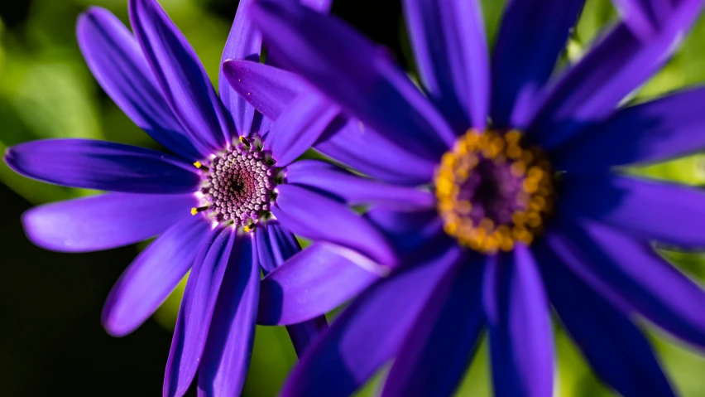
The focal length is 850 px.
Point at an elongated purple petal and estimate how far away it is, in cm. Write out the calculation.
Position in the image: (103, 166)
Edges: (5, 154), (200, 177)
Span in the image = √((200 − 5)² + (177 − 154)²) = 196 px
Physical span ≈ 1.8 cm
Depth = focal length × physical span / span in the image = 850 × 1.8 / 196 = 7.8 cm
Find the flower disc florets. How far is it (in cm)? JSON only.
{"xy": [494, 191], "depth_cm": 7.2}
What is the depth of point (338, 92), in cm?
6.3
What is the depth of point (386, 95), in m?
0.067
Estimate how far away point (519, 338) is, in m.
0.069
